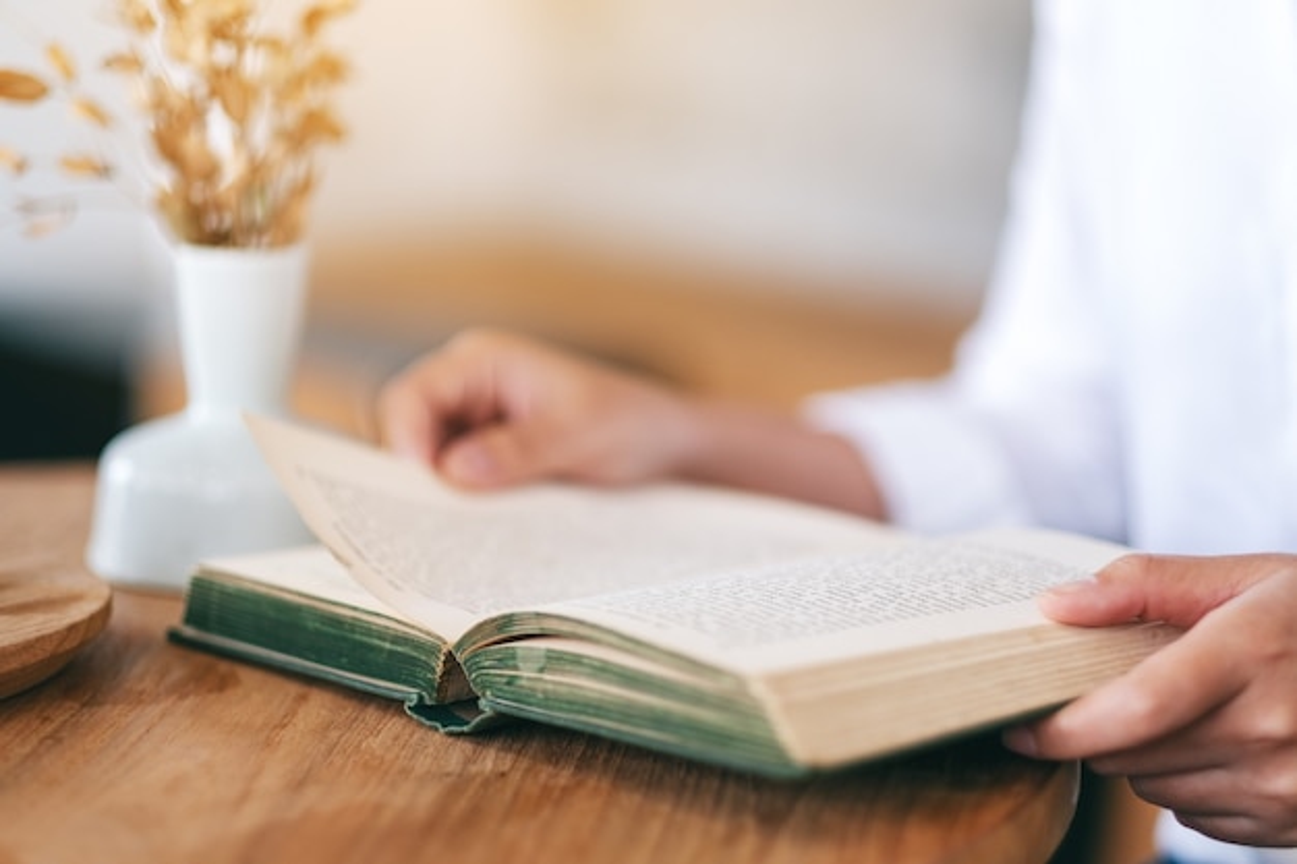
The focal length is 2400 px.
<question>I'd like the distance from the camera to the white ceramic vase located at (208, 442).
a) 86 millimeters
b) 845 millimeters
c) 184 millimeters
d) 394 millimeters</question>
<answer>b</answer>
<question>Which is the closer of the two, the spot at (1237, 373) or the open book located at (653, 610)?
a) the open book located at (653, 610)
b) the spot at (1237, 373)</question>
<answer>a</answer>
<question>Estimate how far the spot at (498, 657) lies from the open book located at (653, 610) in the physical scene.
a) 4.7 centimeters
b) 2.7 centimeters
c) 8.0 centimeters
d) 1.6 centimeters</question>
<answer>a</answer>
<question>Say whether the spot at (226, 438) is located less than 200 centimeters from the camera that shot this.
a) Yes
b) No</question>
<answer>a</answer>
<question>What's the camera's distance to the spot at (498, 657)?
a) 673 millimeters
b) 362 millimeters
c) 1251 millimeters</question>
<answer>a</answer>
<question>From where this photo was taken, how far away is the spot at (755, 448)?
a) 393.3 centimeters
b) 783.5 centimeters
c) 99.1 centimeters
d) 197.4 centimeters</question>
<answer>c</answer>
